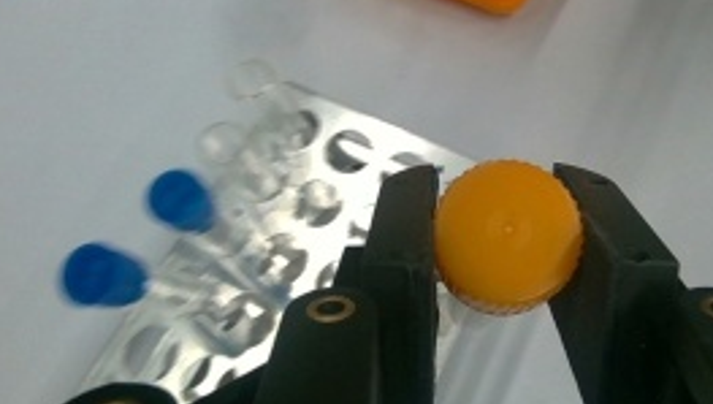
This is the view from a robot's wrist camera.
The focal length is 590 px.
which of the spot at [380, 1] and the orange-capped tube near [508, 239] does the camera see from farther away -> spot at [380, 1]
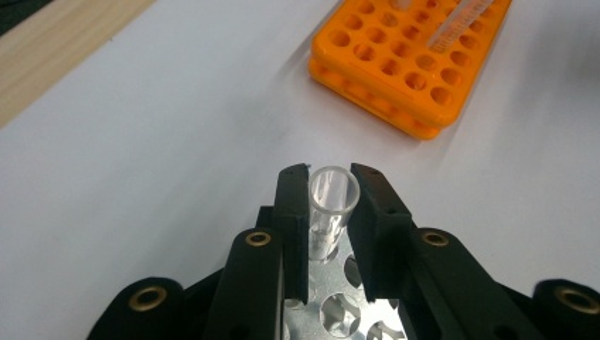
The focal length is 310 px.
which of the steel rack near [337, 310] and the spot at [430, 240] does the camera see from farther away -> steel rack near [337, 310]
